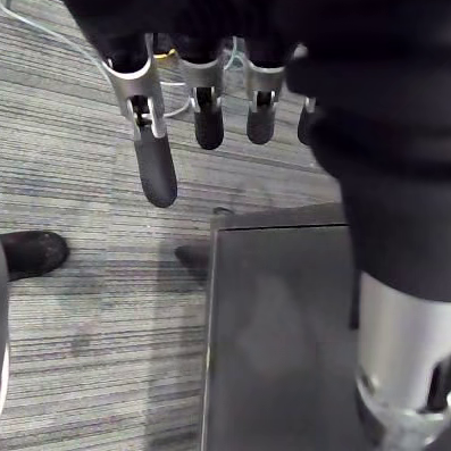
> Hey, how wide's the handle at 158,178?
0.6 inches
> How much distance separates the camera from the handle at 158,178?
5.7 inches
